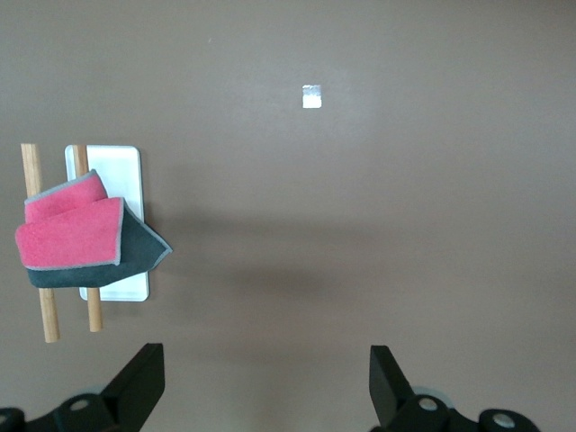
Q1. How far away from the viewer does the cloth near (76, 238) sit in meters?
A1. From where the picture was taken, the cloth near (76, 238) is about 0.414 m away.

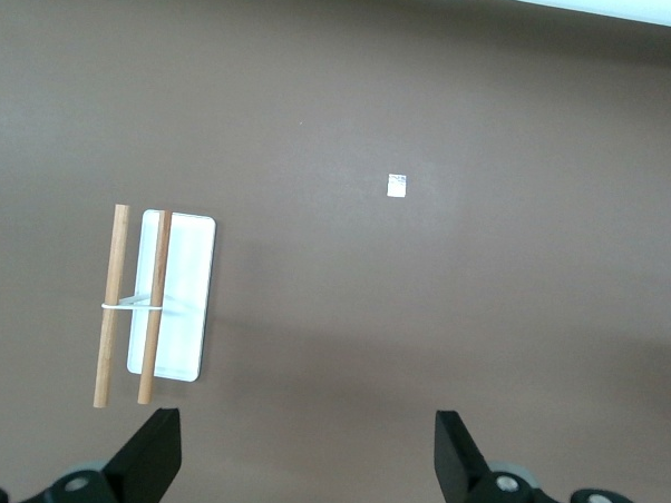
Q2. How far away from the viewer does the white tray near (178, 294) sit in meters?
A2. From where the picture was taken, the white tray near (178, 294) is about 0.622 m away.

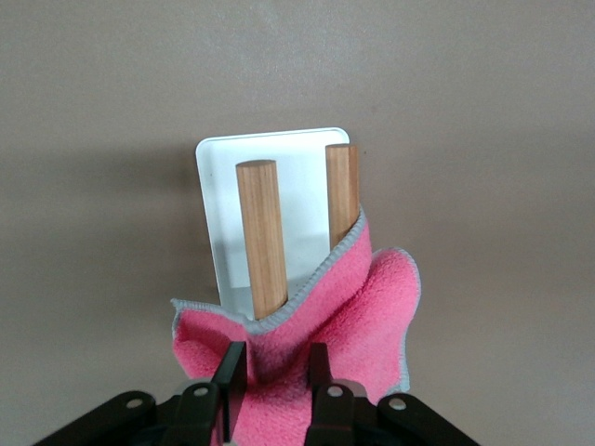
Q3. How far away from the viewer does the spot at (50, 40) sit in meters?
A3. From where the picture was taken, the spot at (50, 40) is about 0.211 m away.

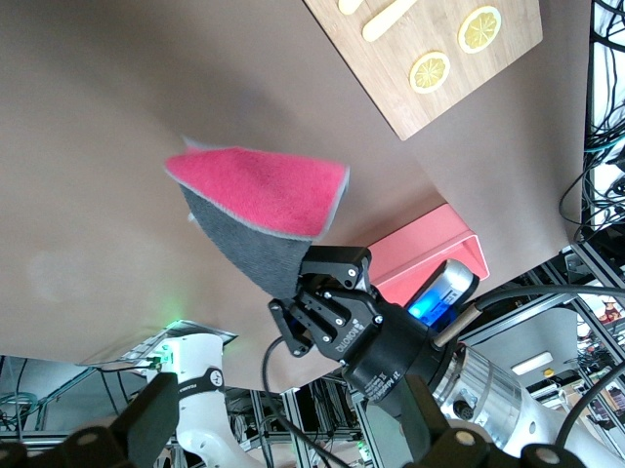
Q4. How far away from the viewer does the cloth near (259, 191) sit in meters?
A4. From where the picture was taken, the cloth near (259, 191) is about 0.338 m away.

